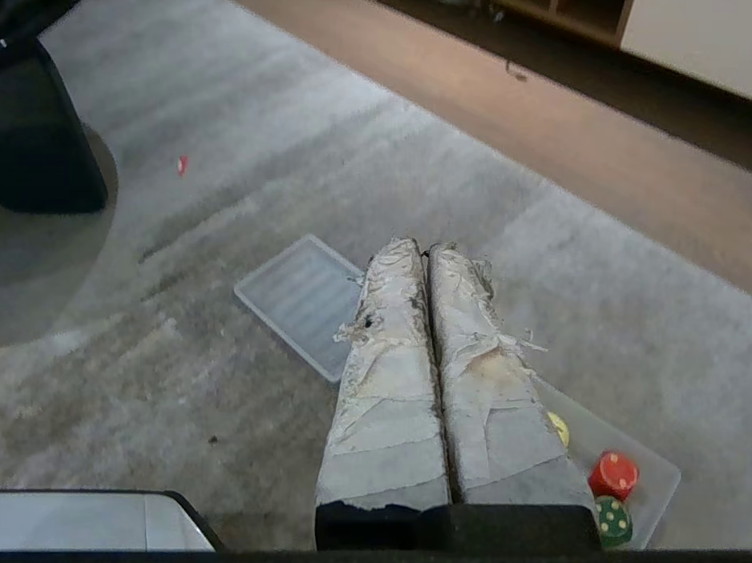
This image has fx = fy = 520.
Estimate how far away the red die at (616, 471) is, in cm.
65.0
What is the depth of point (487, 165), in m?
1.083
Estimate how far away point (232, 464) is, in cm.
72.5
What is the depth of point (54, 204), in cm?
104.2
